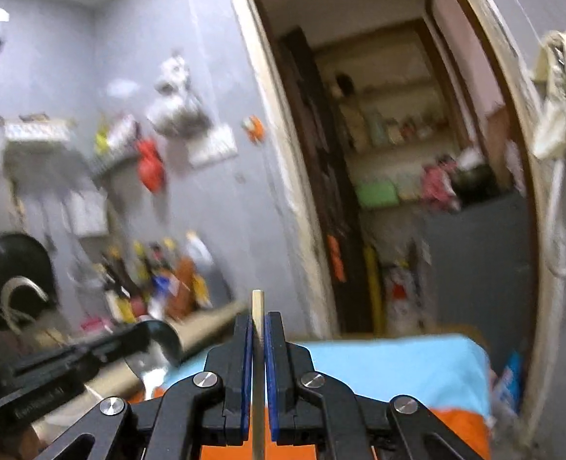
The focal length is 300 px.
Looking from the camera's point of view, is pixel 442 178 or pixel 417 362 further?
pixel 442 178

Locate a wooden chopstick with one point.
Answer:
[257, 430]

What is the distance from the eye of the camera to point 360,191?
1881 millimetres

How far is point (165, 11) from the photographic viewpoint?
2.895 ft

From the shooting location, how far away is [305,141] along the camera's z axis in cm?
90.9

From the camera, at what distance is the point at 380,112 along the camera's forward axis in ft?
6.206

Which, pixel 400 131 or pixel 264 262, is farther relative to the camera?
pixel 400 131

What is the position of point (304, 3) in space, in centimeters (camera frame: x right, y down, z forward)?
(19.0, -156.8, 164.6)

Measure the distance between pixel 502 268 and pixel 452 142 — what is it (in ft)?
3.695

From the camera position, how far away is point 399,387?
0.332 meters

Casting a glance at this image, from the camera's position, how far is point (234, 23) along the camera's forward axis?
0.798m

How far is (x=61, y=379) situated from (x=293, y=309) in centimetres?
79.4

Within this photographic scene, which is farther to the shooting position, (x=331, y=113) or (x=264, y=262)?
(x=331, y=113)

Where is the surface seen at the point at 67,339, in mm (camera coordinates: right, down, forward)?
(-742, 378, 791)

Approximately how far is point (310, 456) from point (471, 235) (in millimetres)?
983

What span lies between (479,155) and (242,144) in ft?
3.215

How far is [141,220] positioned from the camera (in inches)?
41.93

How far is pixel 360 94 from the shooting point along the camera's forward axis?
1.877 meters
